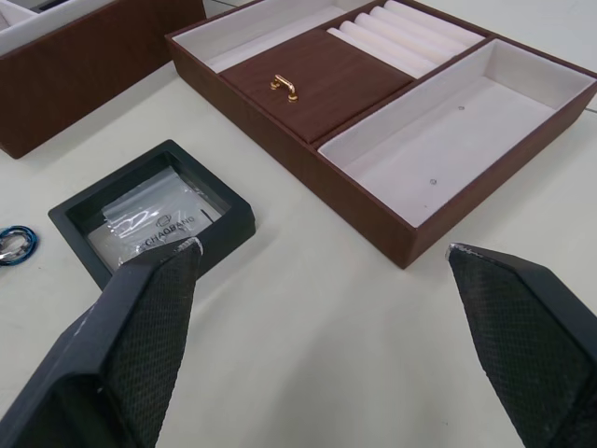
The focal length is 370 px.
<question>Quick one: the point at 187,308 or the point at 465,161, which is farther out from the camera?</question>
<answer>the point at 465,161</answer>
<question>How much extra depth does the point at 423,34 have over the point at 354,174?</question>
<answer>3.7 cm</answer>
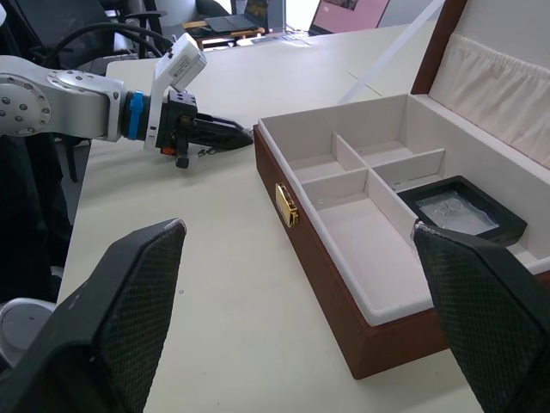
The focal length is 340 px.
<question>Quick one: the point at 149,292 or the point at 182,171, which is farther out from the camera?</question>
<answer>the point at 182,171</answer>
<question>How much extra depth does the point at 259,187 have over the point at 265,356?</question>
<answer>12.7 cm</answer>
